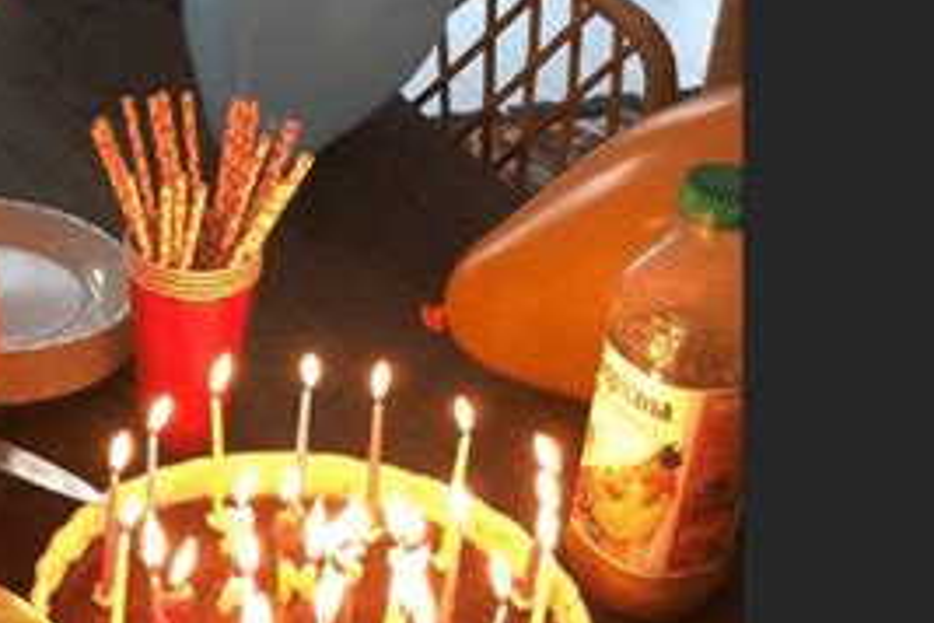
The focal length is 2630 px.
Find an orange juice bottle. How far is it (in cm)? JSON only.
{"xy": [666, 418], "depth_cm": 122.3}
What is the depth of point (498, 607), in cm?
125.4
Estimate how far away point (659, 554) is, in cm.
127.0
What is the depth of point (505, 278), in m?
1.460
